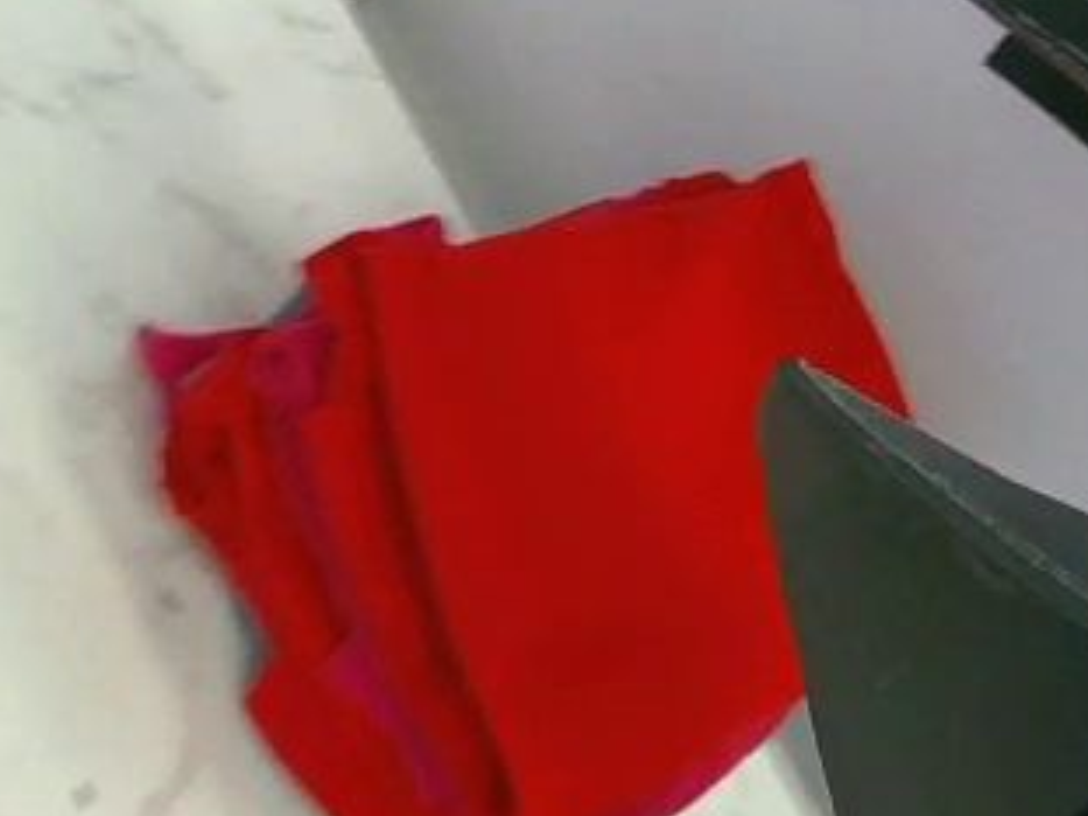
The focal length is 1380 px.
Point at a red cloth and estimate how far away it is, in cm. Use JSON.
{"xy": [533, 418], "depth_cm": 47.9}
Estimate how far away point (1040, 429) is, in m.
0.636
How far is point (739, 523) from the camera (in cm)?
51.0
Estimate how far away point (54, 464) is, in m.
0.522
